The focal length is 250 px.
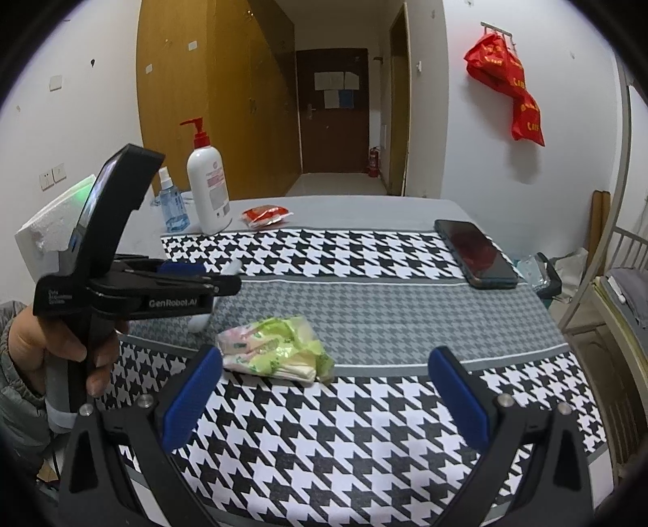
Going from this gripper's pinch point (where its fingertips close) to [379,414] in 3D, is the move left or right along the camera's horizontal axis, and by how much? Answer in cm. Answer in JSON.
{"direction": "right", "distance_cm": 3.6}

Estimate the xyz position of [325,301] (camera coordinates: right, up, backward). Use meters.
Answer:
(0.001, -0.025, -0.246)

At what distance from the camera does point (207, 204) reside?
1.151 feet

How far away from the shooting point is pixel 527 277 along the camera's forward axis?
111.7 centimetres

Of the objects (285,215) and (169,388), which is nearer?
(169,388)

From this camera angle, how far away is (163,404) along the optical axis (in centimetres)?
6.2

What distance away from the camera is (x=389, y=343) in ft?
0.655

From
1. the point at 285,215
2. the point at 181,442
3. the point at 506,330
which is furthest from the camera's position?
the point at 285,215

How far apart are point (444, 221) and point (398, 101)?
2458 millimetres

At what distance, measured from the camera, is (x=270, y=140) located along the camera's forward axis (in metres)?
2.149

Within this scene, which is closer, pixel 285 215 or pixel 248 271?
pixel 248 271

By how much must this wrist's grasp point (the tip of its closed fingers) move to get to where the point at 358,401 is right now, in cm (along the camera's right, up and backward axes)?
(2.3, -5.2, -3.0)

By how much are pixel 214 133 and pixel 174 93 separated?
415mm

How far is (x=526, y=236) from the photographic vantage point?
1.196 m

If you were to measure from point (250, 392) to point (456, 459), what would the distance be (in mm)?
156

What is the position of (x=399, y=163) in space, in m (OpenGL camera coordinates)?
(0.810, 1.219, -2.423)

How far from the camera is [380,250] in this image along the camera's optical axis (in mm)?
319

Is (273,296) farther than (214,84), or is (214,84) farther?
(214,84)

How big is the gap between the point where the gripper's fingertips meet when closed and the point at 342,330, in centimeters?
8.7

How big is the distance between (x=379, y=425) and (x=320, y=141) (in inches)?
151.96

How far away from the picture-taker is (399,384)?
0.548ft

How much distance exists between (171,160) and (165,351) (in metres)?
1.579

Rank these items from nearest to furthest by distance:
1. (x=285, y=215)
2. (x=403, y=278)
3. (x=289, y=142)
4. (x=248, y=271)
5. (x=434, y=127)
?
(x=403, y=278), (x=248, y=271), (x=285, y=215), (x=434, y=127), (x=289, y=142)

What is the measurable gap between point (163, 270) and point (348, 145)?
12.353 feet

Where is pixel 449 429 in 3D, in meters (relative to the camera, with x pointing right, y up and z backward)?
(0.086, -0.106, -0.131)

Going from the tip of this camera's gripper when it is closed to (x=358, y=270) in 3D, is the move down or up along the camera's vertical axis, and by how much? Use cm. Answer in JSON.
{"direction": "up", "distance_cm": 4.3}

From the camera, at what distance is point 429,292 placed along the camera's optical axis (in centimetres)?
24.8
